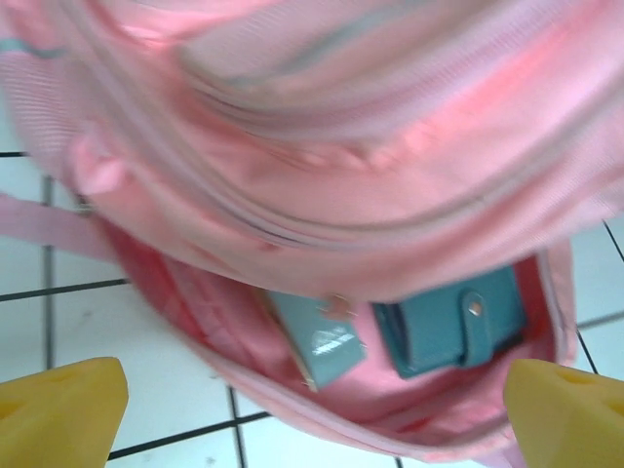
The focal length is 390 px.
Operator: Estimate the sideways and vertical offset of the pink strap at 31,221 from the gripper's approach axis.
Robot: To center the pink strap at 31,221 on the tool axis, the gripper moves 18.3 cm to the left and 2.9 cm down.
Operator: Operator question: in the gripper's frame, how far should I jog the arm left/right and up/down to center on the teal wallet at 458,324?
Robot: The in-plane displacement from the gripper axis to the teal wallet at 458,324 amounts to 9.6 cm to the right and 9.2 cm down.
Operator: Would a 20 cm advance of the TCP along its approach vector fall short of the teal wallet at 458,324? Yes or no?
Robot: No.
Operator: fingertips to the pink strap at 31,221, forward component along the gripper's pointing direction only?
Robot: 15.6 cm more.
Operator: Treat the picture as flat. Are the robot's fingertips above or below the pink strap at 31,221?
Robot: In the picture, the robot's fingertips are below the pink strap at 31,221.
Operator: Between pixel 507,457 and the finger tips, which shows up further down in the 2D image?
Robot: In the 2D image, pixel 507,457 appears further down.
